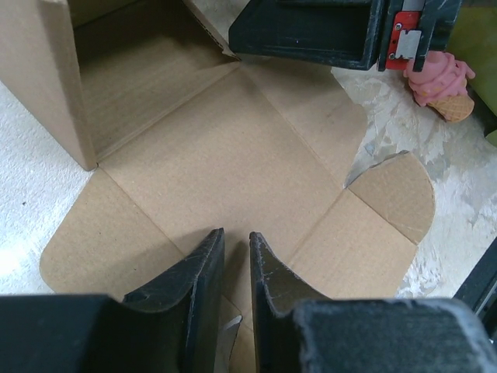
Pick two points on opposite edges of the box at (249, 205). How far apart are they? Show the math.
Actual size ≈ 22.0 cm
Opposite edges: (24, 104), (403, 274)
Size in the image = sqrt((403 - 24)^2 + (274 - 104)^2) = 415 px
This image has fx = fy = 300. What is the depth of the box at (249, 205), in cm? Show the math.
Depth = focal length * actual size / size in the image = 300 * 22.0 / 415 = 15.9 cm
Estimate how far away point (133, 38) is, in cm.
15.9
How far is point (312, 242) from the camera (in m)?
0.172
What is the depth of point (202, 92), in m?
0.168
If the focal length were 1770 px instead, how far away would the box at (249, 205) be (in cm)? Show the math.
Depth = focal length * actual size / size in the image = 1770 * 22.0 / 415 = 93.8 cm
